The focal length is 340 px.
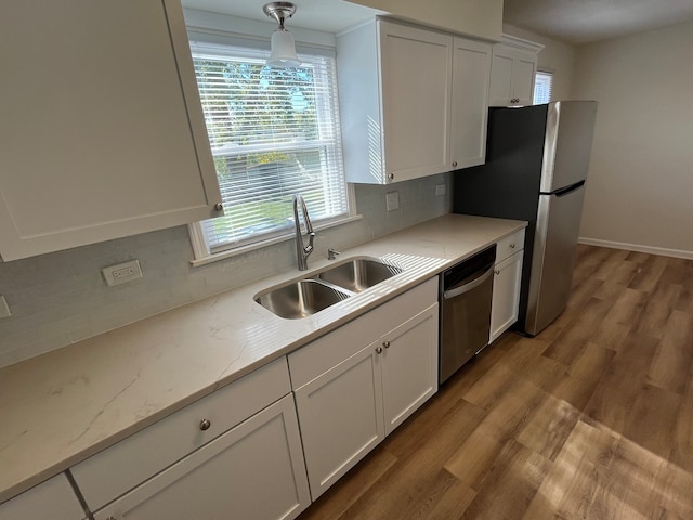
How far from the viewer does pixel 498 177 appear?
2445 millimetres

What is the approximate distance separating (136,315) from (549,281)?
103 inches

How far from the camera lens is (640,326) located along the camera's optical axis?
8.73 feet

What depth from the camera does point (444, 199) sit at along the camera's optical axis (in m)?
2.78

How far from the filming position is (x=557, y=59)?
149 inches

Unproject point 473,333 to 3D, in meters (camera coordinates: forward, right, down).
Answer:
(2.17, 0.81, 0.46)

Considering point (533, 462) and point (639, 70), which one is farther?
point (639, 70)

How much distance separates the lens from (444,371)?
203cm

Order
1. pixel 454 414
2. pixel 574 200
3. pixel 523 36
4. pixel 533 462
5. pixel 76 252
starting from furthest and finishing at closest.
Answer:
pixel 523 36 > pixel 574 200 > pixel 454 414 > pixel 533 462 > pixel 76 252

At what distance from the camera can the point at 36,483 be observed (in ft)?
2.47

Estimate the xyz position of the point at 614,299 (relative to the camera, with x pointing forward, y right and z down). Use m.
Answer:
(3.09, 2.43, 0.36)

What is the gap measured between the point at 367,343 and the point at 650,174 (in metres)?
4.34

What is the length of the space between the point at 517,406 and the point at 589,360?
78cm

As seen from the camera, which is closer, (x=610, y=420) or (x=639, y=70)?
(x=610, y=420)

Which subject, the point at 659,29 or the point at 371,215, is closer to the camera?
the point at 371,215

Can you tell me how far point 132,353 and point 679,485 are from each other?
2.31 meters

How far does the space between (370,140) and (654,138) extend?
3.88 meters

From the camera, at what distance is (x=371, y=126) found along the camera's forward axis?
5.80 ft

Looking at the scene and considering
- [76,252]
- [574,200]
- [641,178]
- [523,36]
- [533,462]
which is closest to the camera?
[76,252]

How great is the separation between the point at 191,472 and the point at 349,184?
1.56 m

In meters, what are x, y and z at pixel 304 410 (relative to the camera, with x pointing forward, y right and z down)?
(1.29, -0.16, 0.57)

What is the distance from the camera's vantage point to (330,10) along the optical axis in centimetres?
146

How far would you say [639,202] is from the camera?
4031 mm
